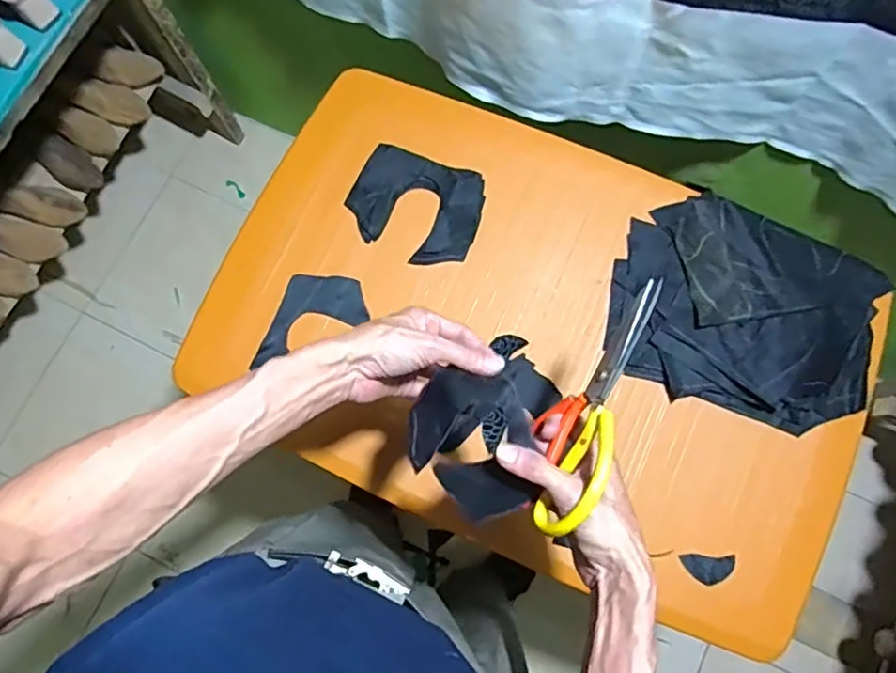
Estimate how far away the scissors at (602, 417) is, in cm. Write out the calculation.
Edge pixels: (640, 291), (572, 532)
True span across the view ~ 20.1 cm
Apparent span = sqrt((640 - 572)**2 + (532 - 291)**2) = 250 px
Focal length ~ 620 px
Distance from the camera = focal length * true span / apparent span = 620 * 20.1 / 250 = 49.8 cm
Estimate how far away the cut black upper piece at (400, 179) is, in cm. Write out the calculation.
Edge pixels: (348, 193), (476, 233)
True span across the view ~ 16.4 cm
Apparent span = sqrt((476 - 348)**2 + (233 - 193)**2) = 134 px
Distance from the camera = focal length * true span / apparent span = 620 * 16.4 / 134 = 75.9 cm
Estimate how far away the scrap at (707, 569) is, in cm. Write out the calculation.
Edge pixels: (679, 560), (736, 562)
True span across the view ~ 6.0 cm
Apparent span = sqrt((736 - 679)**2 + (562 - 560)**2) = 57 px
Distance from the camera = focal length * true span / apparent span = 620 * 6.0 / 57 = 65.3 cm
